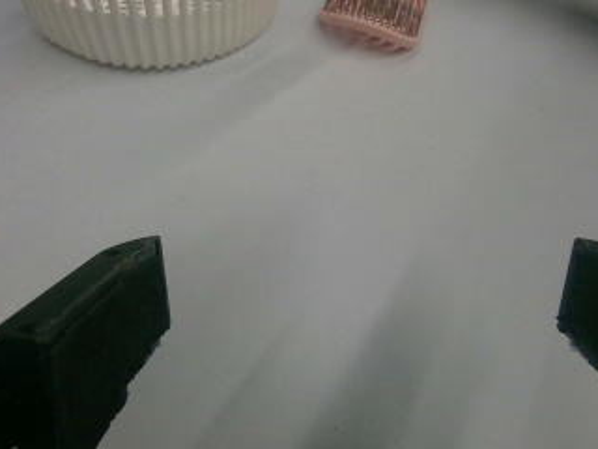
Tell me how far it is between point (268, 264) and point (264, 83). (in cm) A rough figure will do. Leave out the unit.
12
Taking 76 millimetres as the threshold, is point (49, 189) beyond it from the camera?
yes
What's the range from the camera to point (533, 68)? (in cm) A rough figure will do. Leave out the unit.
29
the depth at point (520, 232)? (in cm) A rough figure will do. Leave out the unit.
19
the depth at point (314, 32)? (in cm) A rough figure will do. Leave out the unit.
28
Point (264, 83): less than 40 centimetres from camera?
yes
